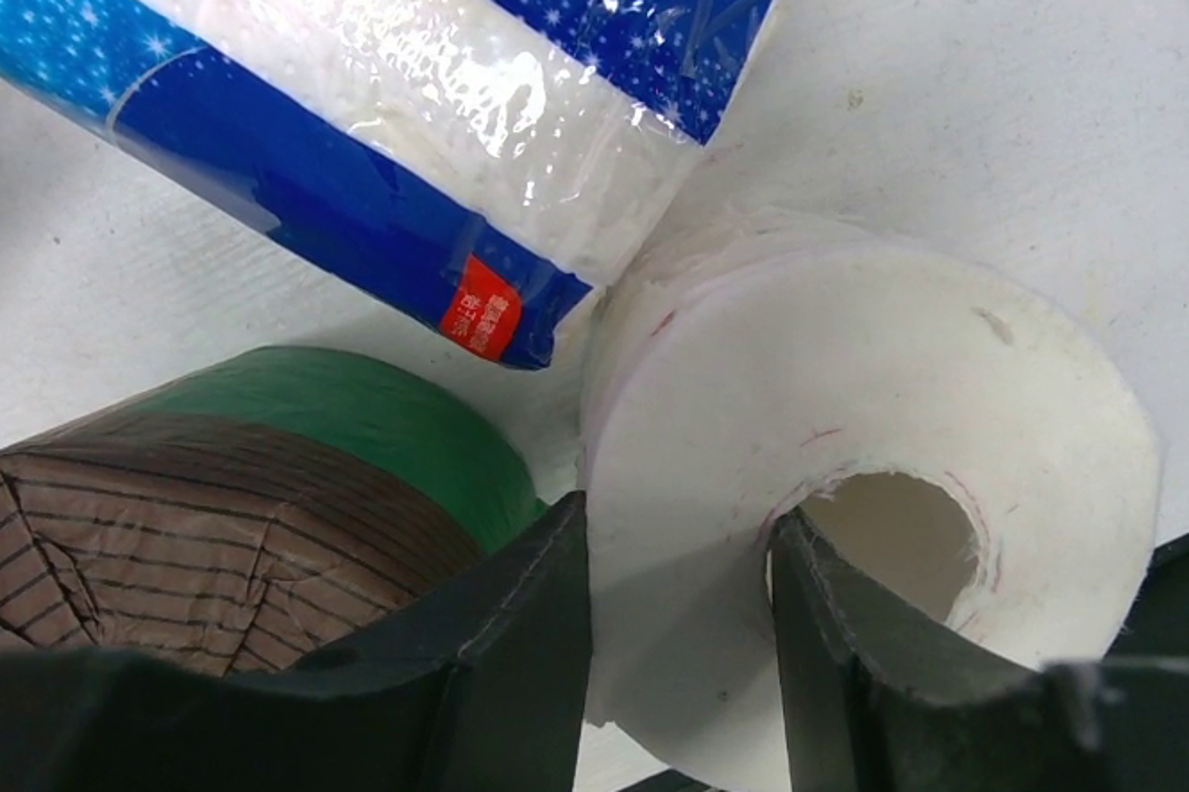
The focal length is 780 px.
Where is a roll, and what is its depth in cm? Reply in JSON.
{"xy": [834, 376], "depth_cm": 12.7}
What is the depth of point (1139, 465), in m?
0.138
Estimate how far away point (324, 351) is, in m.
0.217
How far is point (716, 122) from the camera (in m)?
0.124
